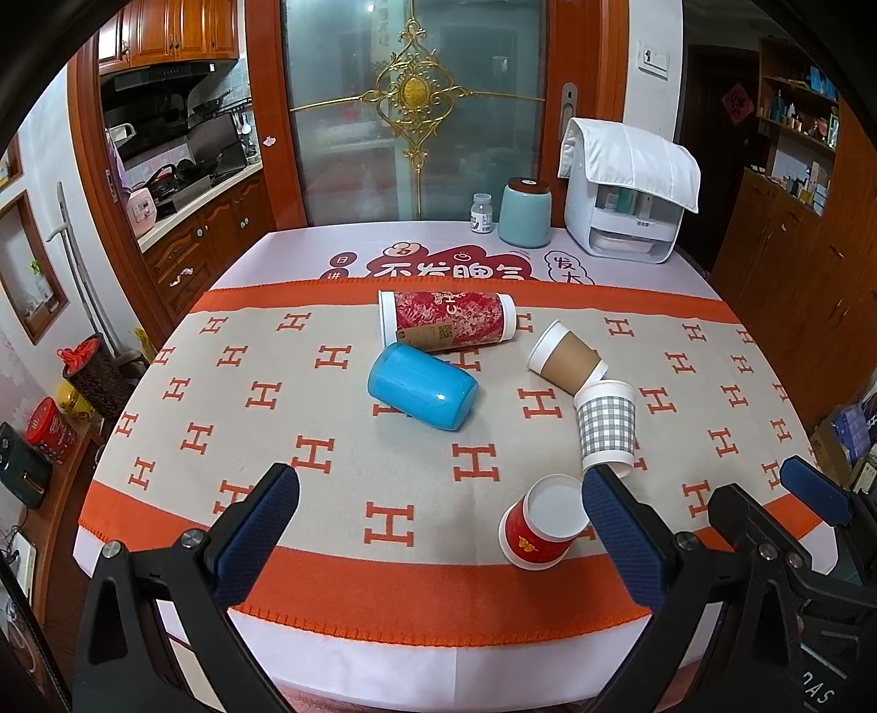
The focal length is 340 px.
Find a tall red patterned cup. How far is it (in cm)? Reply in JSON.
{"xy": [447, 321], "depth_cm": 40.4}
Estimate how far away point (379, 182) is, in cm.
76.1
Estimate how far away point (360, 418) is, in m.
0.38
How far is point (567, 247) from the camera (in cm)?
68.8
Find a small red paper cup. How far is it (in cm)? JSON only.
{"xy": [540, 521], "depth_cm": 22.3}
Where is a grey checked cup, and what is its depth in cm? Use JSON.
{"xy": [607, 429], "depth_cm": 29.6}
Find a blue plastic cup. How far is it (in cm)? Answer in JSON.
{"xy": [421, 387], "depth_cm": 34.4}
